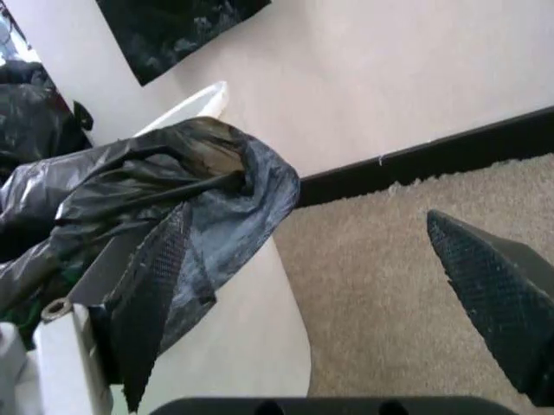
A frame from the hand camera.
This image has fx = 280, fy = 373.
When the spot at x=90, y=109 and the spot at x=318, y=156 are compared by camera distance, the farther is the spot at x=90, y=109.
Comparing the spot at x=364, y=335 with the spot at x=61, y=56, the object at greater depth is the spot at x=61, y=56.
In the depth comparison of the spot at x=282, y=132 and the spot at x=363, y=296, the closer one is the spot at x=363, y=296.
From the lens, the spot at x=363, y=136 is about 50.5 cm away.
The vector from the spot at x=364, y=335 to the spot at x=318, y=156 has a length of 28.3 cm.
